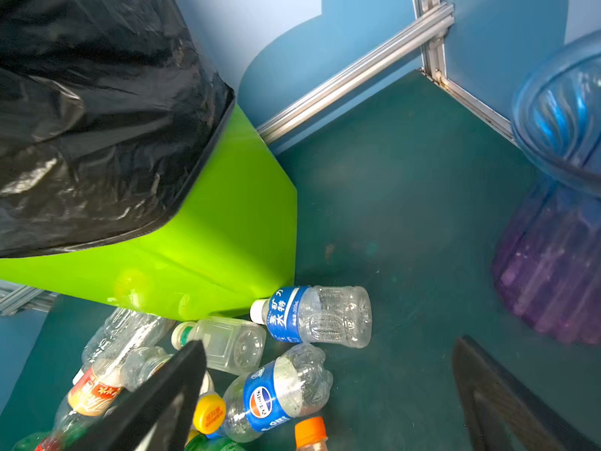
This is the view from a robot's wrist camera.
(1) I need to know: is point x=297, y=276 nearer the camera than the blue-purple vase at x=582, y=254 is? (Y/N)
Solution: N
(2) What is the direct line distance between the blue-purple vase at x=582, y=254 and point x=323, y=190? No need to be exact.
Solution: about 36cm
(3) Compare the depth of point x=552, y=265 and point x=406, y=277; which is closer to the camera?
Solution: point x=552, y=265
(4) I'd like the distance from the camera to point x=487, y=17. No need to be exact.
Solution: about 33cm
(5) Which of these is closer to the viewer: point x=151, y=231 or point x=323, y=190?
Solution: point x=151, y=231
(6) What's the camera depth reading for point x=467, y=184? No need to be exact.
Solution: about 33cm
